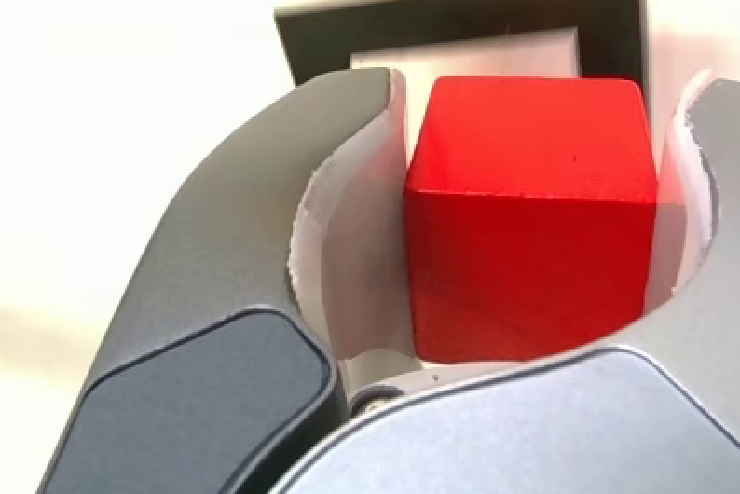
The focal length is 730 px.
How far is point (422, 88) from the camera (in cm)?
20.6
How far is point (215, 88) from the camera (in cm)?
21.6
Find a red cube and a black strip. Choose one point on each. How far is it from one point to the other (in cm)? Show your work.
Red cube: at (498, 245), depth ≈ 11.5 cm
Black strip: at (602, 4), depth ≈ 18.4 cm
Gap across the image ≈ 6.2 cm
Depth gap = 18.4 - 11.5 = 6.9 cm
Distance = √(gap across the image² + depth gap²) = √(6.2² + 6.9²) = 9.3 cm
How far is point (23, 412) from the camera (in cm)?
32.8
